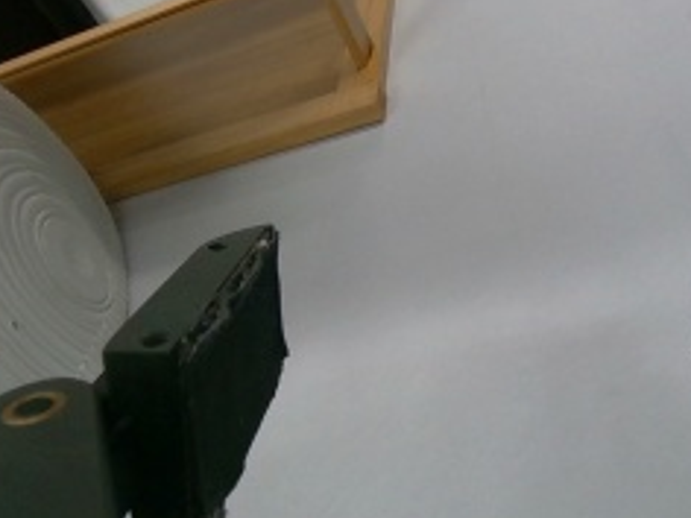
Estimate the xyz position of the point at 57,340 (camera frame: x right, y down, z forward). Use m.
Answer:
(-0.089, 0.025, 0.214)

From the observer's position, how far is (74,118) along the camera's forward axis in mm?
418

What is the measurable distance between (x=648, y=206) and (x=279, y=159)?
0.541ft

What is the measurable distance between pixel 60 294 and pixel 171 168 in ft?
0.340

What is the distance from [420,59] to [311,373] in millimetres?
168

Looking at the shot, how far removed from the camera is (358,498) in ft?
0.564

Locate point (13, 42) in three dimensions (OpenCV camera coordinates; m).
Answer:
(-0.770, -0.511, 1.580)

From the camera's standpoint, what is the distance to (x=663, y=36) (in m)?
0.235

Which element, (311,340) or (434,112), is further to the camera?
(434,112)

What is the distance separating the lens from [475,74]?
0.273 meters

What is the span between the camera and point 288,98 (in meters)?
0.317

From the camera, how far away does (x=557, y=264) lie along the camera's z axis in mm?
190

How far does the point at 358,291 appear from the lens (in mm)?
220

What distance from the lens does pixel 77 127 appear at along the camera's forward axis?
0.407 meters

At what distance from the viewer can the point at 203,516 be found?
7.6 centimetres

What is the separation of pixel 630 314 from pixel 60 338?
175 mm

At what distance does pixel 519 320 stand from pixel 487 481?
0.157 feet

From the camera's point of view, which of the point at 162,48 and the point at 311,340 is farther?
the point at 162,48

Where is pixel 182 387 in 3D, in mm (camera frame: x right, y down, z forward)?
(-17, 13, 70)

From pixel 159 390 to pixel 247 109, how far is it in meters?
0.273

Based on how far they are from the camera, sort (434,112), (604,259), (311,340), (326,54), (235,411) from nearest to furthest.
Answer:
(235,411) < (604,259) < (311,340) < (434,112) < (326,54)

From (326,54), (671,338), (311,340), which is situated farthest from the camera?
(326,54)

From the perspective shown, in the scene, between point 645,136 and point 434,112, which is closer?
point 645,136
